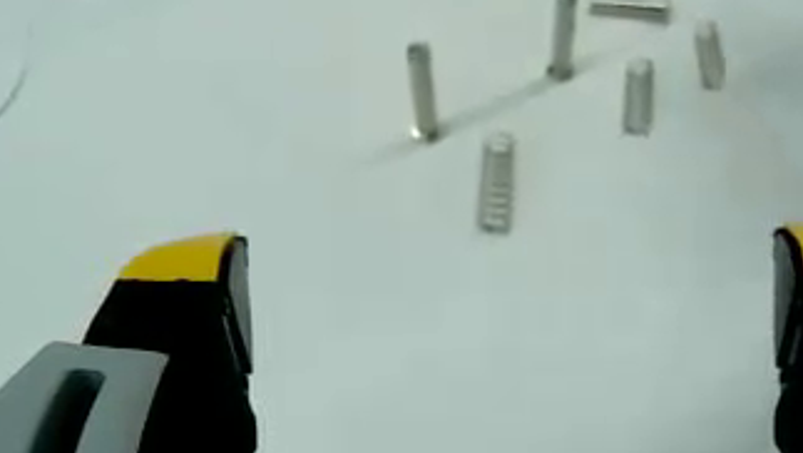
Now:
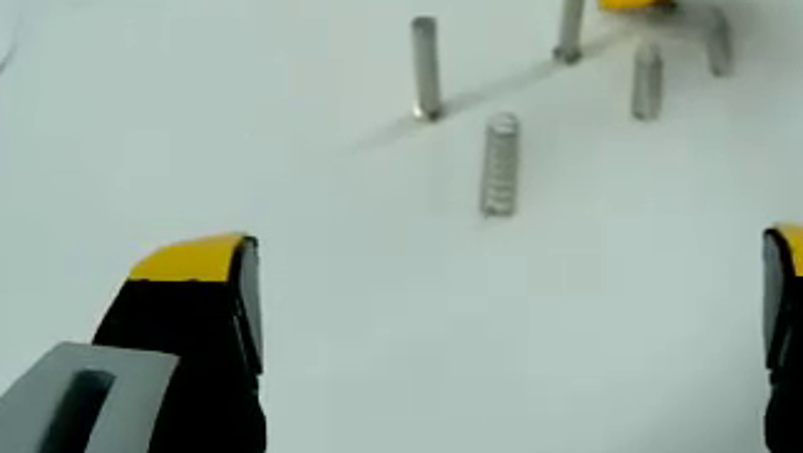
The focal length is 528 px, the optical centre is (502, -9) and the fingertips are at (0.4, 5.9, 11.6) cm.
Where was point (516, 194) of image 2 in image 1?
[513, 211]
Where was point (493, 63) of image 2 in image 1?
[487, 83]
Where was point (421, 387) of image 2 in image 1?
[424, 395]
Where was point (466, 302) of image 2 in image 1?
[466, 314]
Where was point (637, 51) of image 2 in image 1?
[629, 66]
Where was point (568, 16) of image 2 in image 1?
[559, 35]
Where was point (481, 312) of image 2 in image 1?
[480, 323]
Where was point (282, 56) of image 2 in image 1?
[282, 80]
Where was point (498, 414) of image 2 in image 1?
[499, 420]
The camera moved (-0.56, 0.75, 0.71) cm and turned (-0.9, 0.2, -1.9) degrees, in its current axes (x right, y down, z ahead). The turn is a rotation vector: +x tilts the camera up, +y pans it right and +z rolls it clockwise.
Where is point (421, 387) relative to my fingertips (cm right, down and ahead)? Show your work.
Same point in image 1: (424, 395)
Lens distortion: too large to triangulate
Depth ≈ 14.8 cm
Right of the camera ≈ -2.9 cm
Down from the camera ≈ 14.1 cm
Offset = (right, down, depth) - fingertips = (-2.9, 14.1, 14.8) - (0.4, 5.9, 11.6) = (-3.3, 8.2, 3.2) cm
Between the fingers? no
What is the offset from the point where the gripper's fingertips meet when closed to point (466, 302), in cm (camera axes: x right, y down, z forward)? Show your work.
Same point in image 1: (466, 314)
Lens distortion: too large to triangulate
Depth ≈ 18.0 cm
Right of the camera ≈ -1.4 cm
Down from the camera ≈ 12.1 cm
Offset = (right, down, depth) - fingertips = (-1.4, 12.1, 18.0) - (0.4, 5.9, 11.6) = (-1.8, 6.2, 6.4) cm
Between the fingers? no
